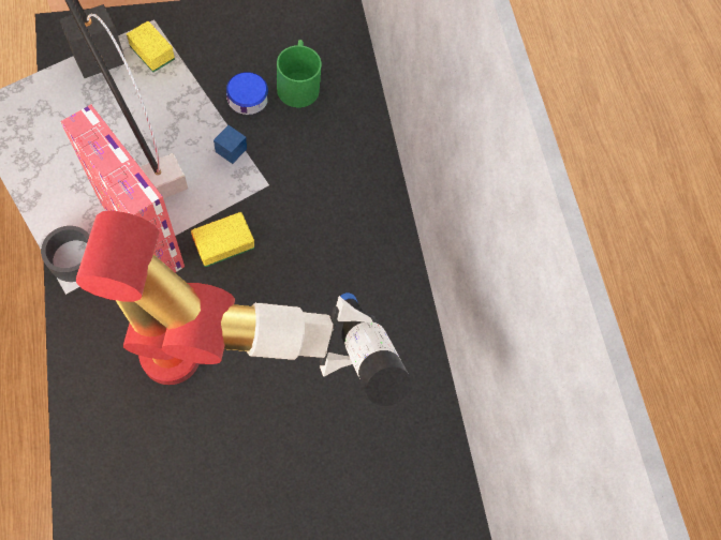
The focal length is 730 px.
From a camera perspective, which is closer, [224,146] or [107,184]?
[107,184]

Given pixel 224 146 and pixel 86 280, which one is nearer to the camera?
pixel 86 280

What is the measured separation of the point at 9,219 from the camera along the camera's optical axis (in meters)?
2.039

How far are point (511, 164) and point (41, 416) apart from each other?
1451 mm

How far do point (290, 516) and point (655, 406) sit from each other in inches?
47.98

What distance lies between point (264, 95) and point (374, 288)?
1.503 feet

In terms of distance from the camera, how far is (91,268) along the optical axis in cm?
83.6

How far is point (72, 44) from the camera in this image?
4.585 feet

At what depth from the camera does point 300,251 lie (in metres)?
1.398

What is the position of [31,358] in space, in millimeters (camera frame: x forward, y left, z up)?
(1898, 864, -233)

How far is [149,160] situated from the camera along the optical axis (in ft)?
4.438

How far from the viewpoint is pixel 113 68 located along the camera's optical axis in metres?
1.509

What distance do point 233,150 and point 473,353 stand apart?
1.990 ft

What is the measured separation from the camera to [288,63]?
1511 mm

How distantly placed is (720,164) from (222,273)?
1728 mm

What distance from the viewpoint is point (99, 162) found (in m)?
1.116

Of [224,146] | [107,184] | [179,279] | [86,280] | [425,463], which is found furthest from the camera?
[224,146]

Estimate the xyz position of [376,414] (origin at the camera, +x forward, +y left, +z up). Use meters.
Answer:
(1.294, -0.027, -0.254)

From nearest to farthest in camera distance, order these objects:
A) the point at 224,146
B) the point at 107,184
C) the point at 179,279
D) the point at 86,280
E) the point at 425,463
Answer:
the point at 86,280, the point at 179,279, the point at 107,184, the point at 425,463, the point at 224,146

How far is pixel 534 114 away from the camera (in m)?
0.852

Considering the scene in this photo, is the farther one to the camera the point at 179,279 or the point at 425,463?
the point at 425,463

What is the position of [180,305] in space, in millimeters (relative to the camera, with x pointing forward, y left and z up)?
(910, 225, -45)

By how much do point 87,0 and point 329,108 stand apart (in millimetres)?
722
